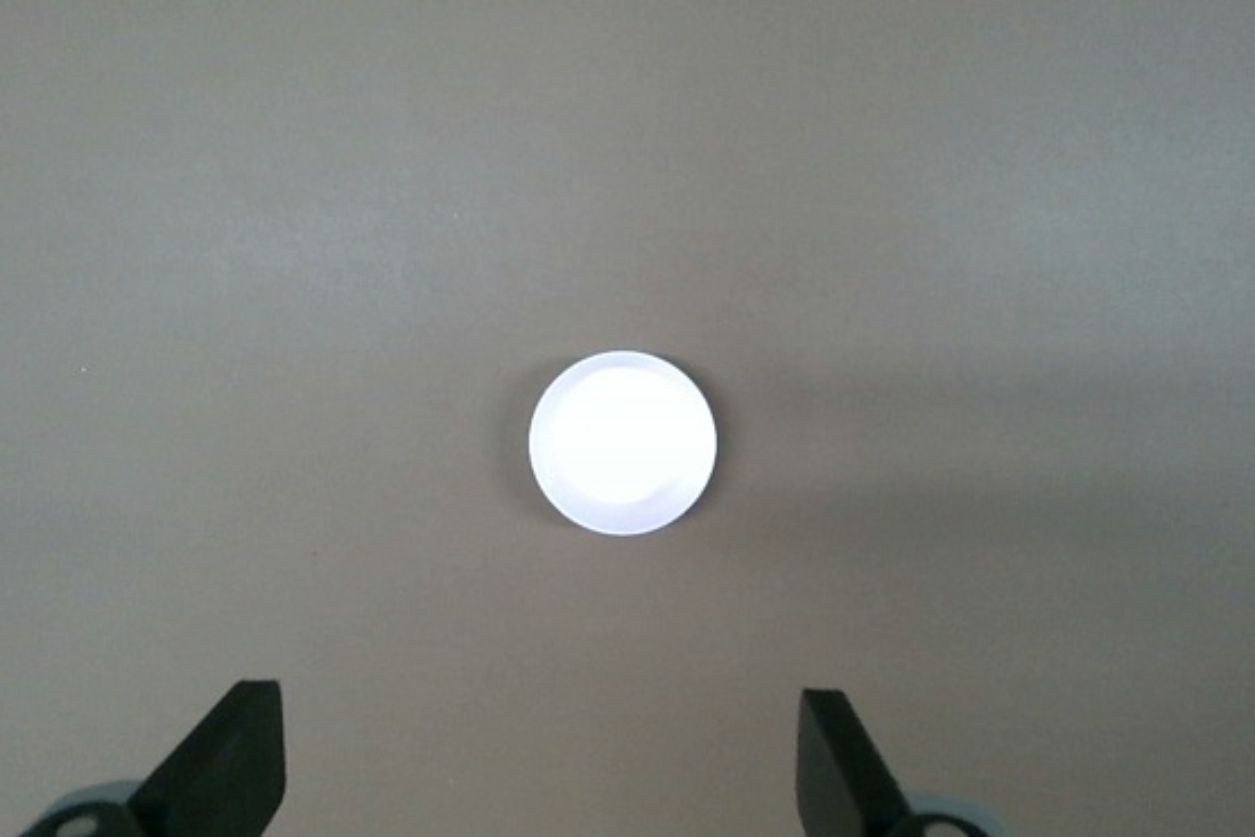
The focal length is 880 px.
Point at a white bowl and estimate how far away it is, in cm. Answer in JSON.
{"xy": [622, 442], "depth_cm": 60.2}
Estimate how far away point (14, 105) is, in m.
0.593
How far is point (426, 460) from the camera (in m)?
0.610
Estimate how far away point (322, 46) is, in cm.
58.3
